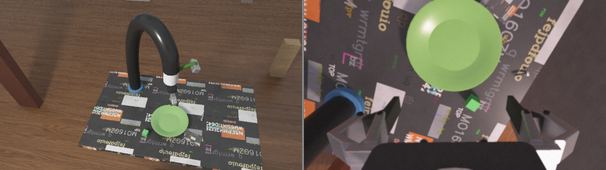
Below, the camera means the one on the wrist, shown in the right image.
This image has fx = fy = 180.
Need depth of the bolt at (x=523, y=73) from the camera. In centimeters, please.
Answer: 40.1cm
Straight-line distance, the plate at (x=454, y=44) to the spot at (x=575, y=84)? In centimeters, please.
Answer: 58.2cm
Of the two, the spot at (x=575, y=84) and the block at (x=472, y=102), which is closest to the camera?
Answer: the block at (x=472, y=102)
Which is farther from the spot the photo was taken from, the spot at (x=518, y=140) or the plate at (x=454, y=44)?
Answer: the spot at (x=518, y=140)
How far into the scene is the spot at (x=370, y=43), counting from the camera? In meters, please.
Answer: 0.391m
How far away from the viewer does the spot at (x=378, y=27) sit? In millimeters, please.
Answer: 376mm
